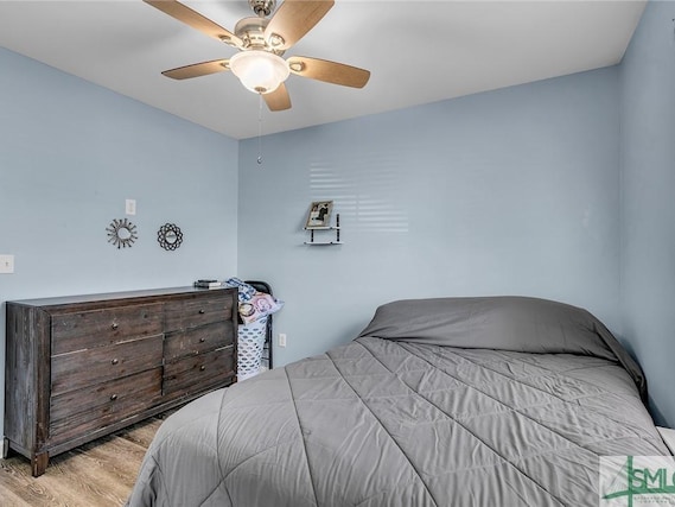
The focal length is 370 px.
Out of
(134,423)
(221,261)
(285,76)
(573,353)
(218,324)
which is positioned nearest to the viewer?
(285,76)

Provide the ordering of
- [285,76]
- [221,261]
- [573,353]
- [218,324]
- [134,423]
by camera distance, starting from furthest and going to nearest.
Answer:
[221,261] > [218,324] > [134,423] > [573,353] > [285,76]

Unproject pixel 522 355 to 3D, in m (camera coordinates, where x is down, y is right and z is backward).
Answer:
(0.57, 1.04, -2.05)

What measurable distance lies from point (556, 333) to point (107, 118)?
3.33 m

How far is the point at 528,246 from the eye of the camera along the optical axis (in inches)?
99.6

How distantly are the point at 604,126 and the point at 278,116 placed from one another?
7.87ft

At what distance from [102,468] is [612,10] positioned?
3564mm

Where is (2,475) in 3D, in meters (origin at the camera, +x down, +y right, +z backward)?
(1.19, -1.79, -1.99)

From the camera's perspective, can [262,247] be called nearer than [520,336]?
No

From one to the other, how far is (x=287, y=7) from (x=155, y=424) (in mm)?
2668

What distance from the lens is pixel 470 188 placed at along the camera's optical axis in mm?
2735

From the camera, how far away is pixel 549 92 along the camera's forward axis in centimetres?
250

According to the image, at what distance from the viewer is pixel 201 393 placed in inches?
113

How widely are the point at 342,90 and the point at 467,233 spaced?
1.39 m

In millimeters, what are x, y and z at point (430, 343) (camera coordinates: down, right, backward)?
(579, 595, -2359)

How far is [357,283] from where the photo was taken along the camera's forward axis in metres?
3.16

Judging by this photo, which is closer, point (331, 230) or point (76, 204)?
point (76, 204)

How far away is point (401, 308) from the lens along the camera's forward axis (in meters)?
2.66

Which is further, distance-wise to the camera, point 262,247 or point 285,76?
point 262,247

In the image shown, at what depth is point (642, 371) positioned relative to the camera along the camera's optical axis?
178 cm

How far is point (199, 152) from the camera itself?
345 cm

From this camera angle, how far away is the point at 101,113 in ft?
8.70

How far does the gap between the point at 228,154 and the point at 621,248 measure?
3.37 m
